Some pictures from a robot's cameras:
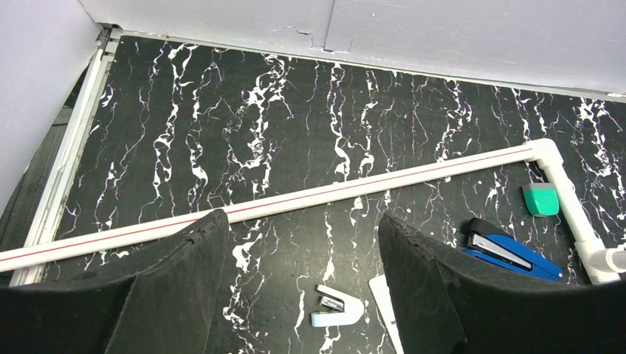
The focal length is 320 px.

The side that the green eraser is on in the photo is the right.
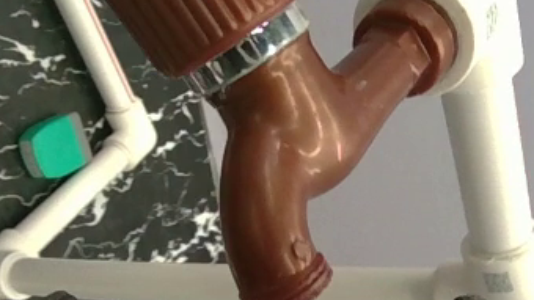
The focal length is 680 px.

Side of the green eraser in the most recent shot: left.
